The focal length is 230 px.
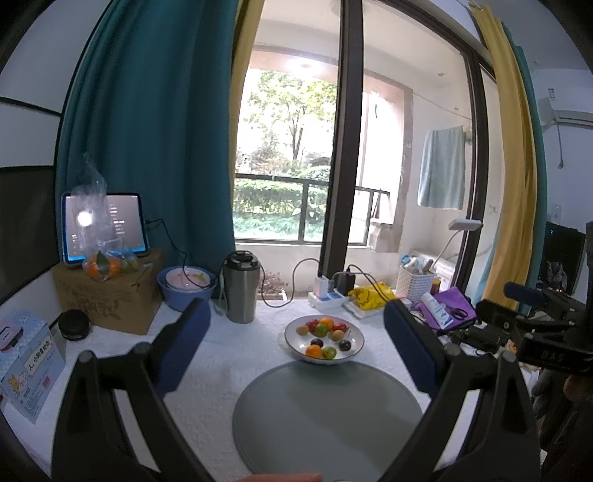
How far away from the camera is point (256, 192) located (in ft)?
6.682

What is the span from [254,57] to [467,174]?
1.940 meters

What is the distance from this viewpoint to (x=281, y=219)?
2165 mm

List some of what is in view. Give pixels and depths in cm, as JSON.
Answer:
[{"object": "round grey mat", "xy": [325, 415], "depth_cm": 28.1}, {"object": "white bowl", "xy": [354, 350], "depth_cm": 43.2}, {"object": "cardboard box", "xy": [111, 293], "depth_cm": 34.2}, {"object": "blue bowl", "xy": [184, 290], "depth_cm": 48.0}, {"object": "steel tumbler", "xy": [242, 288], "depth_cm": 49.8}]

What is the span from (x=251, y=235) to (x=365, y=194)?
1288mm

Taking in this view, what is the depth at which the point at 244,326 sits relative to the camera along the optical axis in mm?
517

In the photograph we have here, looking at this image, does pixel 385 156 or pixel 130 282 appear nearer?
pixel 130 282

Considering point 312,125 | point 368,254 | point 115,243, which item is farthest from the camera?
point 368,254

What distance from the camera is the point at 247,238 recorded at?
2.122 meters

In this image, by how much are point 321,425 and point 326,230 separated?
0.595 meters

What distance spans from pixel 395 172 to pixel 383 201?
1.202ft

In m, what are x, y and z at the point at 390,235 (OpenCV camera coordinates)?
(1.060, -0.046, 2.337)

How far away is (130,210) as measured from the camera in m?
0.482

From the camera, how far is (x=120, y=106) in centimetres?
38.2

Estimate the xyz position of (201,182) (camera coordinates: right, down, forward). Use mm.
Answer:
(-223, -137, 503)

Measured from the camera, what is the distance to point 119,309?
355 millimetres

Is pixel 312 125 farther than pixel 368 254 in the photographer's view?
No

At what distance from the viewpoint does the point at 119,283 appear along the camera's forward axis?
343mm
